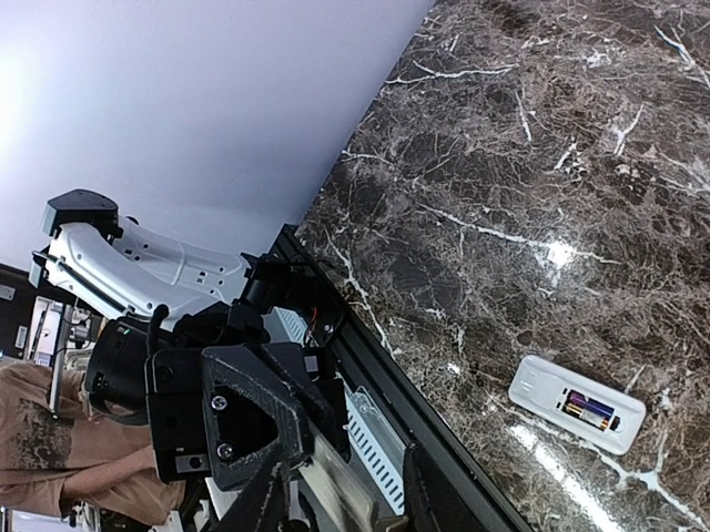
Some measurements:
Pixel column 485, row 225 has a depth from the camera of 42.2 cm.
From the viewpoint of this photo, pixel column 113, row 401 is 20.8 cm away.
Relative to the camera, pixel column 424, row 214 sits at a depth of 50.1 cm.
